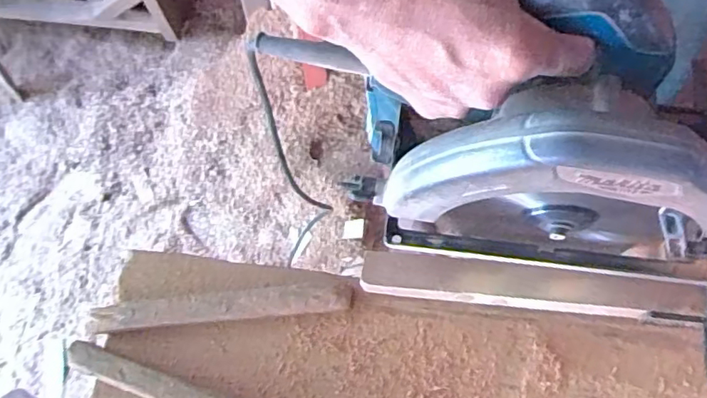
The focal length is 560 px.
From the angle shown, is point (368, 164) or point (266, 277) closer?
point (266, 277)

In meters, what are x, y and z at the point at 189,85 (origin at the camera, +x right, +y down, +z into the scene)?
(-0.377, -0.262, 1.299)

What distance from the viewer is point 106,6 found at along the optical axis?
4.414ft

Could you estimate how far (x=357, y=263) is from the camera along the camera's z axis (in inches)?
42.19

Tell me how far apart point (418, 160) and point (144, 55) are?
1304 millimetres

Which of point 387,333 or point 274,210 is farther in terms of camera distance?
point 274,210

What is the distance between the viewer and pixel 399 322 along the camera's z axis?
18.58 inches

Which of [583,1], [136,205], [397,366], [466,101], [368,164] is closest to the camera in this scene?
[583,1]

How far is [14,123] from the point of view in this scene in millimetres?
1367

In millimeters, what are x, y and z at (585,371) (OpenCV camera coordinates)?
(185, 138, 449)

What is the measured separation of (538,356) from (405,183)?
220 millimetres

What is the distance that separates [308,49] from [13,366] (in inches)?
43.12

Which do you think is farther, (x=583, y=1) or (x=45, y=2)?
(x=45, y=2)

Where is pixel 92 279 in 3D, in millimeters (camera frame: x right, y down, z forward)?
(-562, 174, 1213)

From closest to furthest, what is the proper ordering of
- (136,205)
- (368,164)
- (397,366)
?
(397,366) → (368,164) → (136,205)

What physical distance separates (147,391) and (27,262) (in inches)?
37.66

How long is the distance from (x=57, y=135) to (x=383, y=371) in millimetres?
1180

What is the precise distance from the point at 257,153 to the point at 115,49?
1.829ft

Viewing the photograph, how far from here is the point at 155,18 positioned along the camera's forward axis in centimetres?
133.3

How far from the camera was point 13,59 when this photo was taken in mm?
1427

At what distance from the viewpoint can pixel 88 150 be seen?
1.323m

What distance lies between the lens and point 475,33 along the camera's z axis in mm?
269

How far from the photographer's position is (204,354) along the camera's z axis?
18.60 inches
